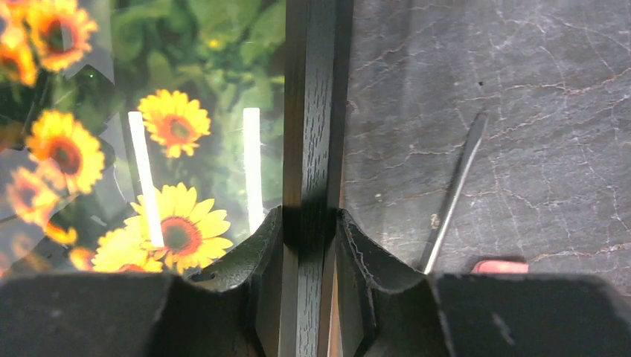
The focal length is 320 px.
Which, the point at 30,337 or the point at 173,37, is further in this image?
the point at 173,37

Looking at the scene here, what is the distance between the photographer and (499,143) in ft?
0.516

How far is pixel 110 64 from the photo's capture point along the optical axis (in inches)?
7.33

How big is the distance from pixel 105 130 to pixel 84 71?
0.036m

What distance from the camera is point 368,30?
0.510 feet

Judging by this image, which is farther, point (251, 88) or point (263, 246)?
point (251, 88)

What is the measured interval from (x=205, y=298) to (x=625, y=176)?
194mm

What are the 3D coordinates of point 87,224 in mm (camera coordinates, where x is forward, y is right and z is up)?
(225, -159, -32)

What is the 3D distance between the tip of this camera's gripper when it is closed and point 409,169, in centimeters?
6.1

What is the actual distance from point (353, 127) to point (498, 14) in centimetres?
8.2

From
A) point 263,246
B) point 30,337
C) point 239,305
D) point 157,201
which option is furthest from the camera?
point 157,201

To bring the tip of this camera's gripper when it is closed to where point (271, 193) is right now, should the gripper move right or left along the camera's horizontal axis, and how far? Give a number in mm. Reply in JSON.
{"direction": "left", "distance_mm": 23}

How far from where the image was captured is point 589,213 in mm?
158

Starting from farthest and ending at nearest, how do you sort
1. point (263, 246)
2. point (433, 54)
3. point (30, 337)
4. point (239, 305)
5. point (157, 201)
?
point (157, 201), point (433, 54), point (263, 246), point (239, 305), point (30, 337)

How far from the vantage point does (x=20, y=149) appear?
0.218m

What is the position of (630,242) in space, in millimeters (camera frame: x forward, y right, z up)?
(158, 156, -31)

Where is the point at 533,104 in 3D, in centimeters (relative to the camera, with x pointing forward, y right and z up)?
(14.9, 10.3, 3.5)

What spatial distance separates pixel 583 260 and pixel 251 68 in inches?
7.86

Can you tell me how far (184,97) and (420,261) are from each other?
164 mm

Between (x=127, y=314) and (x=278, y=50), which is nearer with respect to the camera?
(x=127, y=314)

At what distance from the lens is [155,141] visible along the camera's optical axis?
0.194 m

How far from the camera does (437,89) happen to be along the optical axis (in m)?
0.157

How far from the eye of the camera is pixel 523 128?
153 mm

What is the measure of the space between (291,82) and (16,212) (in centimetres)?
24.5

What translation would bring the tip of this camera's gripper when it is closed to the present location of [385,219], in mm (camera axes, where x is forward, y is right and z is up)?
(32, 42, -6)

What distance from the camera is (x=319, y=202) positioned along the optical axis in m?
0.130

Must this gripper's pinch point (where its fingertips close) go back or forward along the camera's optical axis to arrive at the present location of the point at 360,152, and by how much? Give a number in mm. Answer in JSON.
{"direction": "forward", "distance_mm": 24}
